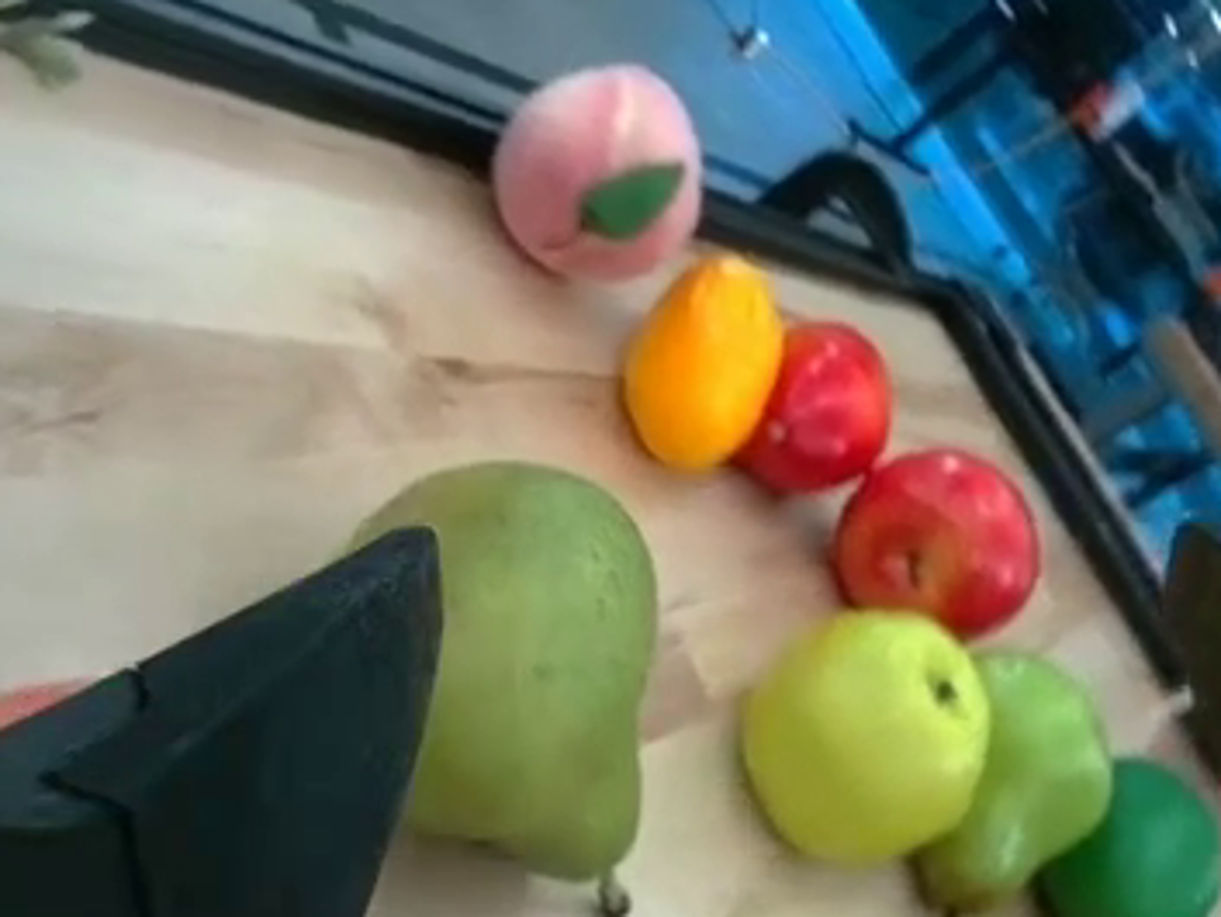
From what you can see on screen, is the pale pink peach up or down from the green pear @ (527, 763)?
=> up
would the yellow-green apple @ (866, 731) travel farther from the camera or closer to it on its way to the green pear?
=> closer
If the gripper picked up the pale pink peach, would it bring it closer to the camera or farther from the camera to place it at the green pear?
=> closer
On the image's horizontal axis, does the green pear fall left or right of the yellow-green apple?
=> left
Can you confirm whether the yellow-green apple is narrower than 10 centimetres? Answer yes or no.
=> Yes
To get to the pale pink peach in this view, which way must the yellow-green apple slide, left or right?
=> left
